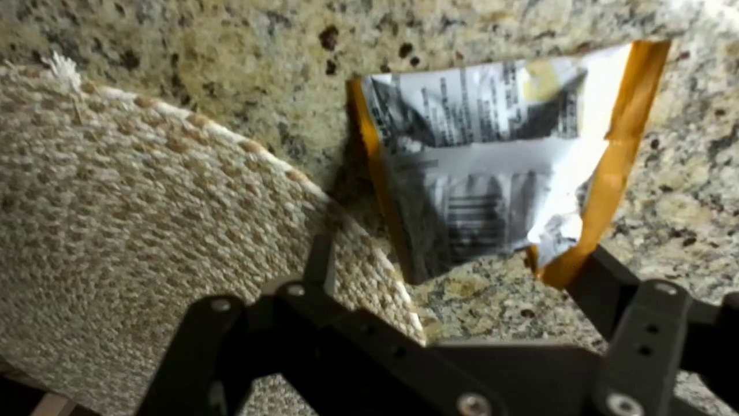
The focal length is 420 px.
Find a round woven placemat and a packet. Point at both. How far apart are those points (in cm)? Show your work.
Round woven placemat: pixel (144, 231), depth ≈ 24.3 cm
Packet: pixel (485, 167), depth ≈ 15.0 cm
Gap in the image plane ≈ 17.3 cm
Depth gap = 24.3 - 15.0 = 9.3 cm
Distance = sqrt(gap in the image plane^2 + depth gap^2) = sqrt(17.3^2 + 9.3^2) = 19.6 cm
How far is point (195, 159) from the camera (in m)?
0.206
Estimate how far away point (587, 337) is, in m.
0.234
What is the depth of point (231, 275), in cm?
25.3
